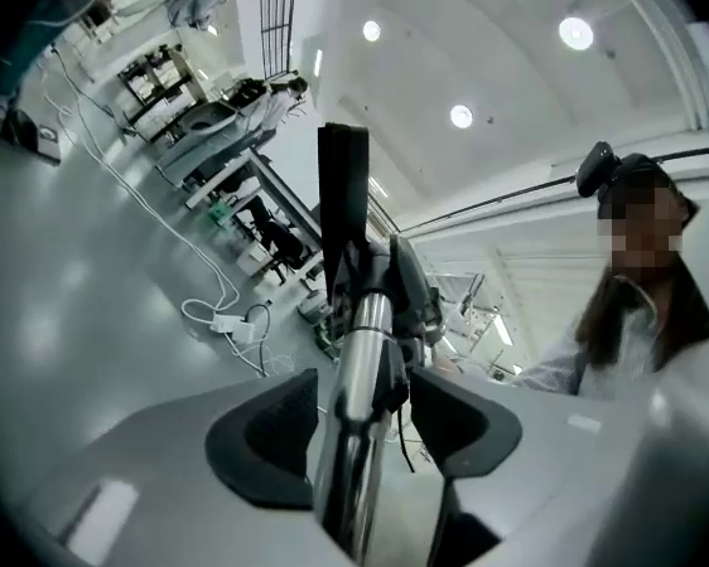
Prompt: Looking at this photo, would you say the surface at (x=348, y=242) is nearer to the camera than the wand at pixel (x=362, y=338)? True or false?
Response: false

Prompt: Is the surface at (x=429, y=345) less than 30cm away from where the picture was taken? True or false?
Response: true

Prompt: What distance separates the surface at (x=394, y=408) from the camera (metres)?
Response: around 0.104m

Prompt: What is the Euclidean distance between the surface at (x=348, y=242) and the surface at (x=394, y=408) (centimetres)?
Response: around 14.0cm

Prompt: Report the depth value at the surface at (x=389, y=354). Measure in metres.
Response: around 0.122m

